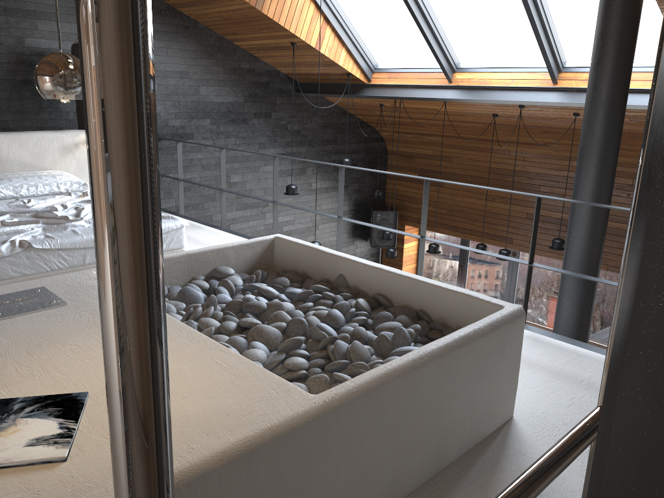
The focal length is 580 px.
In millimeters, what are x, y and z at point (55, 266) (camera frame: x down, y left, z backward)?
(115, 1671, -3474)

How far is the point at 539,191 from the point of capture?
28.3ft

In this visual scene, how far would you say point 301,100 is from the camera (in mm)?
8851

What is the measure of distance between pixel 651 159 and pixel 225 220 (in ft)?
21.5

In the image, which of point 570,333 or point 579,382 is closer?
point 579,382

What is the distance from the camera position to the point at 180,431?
1.65 m

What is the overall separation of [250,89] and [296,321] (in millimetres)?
6025

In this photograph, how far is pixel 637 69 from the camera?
5523mm

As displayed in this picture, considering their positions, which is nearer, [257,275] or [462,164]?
[257,275]

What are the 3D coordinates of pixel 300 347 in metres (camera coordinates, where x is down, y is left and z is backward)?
(0.45, 0.14, -2.62)

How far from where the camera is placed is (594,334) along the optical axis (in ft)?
29.1

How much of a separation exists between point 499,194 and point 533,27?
12.7 ft

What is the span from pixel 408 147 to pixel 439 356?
826 cm

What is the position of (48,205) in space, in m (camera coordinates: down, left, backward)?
(-0.33, 2.17, -4.40)

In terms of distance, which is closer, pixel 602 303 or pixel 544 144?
pixel 544 144

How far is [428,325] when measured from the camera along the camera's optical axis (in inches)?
116

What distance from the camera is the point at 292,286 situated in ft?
11.5

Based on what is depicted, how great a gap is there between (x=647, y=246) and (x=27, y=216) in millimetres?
4399

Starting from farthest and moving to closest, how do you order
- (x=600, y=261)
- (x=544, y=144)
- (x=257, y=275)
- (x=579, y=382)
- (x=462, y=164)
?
(x=462, y=164) → (x=544, y=144) → (x=600, y=261) → (x=257, y=275) → (x=579, y=382)

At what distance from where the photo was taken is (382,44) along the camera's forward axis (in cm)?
732

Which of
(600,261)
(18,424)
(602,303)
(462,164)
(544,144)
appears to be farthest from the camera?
(462,164)

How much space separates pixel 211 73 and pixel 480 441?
251 inches

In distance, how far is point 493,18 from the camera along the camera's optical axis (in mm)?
5980
